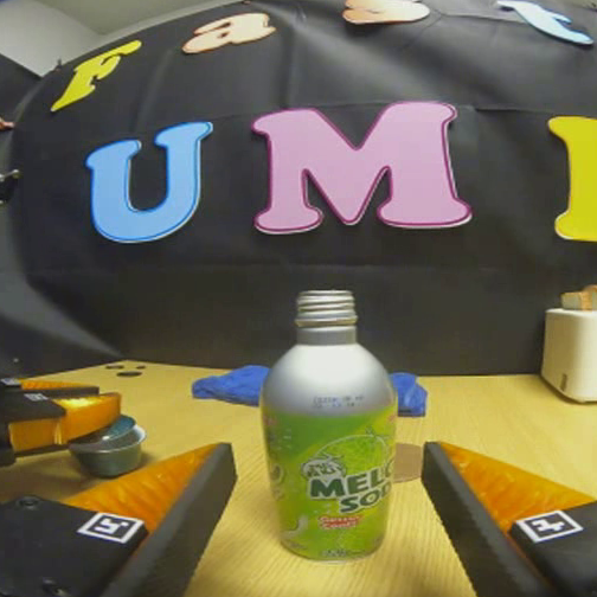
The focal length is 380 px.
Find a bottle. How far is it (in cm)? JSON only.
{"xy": [329, 392], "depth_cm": 16.5}
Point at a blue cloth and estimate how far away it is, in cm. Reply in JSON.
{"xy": [235, 386], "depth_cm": 57.5}
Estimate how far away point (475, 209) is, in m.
0.591
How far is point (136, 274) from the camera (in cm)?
73.6
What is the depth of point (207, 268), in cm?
70.9
